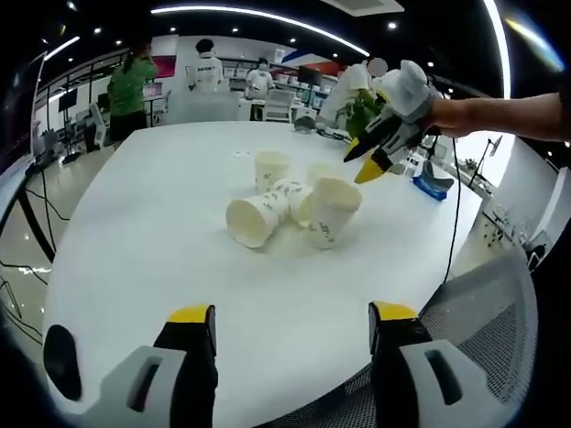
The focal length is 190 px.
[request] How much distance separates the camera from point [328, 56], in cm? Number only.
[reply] 351.4
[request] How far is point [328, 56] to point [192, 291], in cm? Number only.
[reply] 531.4
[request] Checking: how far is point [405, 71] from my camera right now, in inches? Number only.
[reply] 6.3
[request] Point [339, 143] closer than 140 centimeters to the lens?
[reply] yep
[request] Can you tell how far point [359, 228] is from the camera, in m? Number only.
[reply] 0.367
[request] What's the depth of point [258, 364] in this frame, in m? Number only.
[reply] 0.152
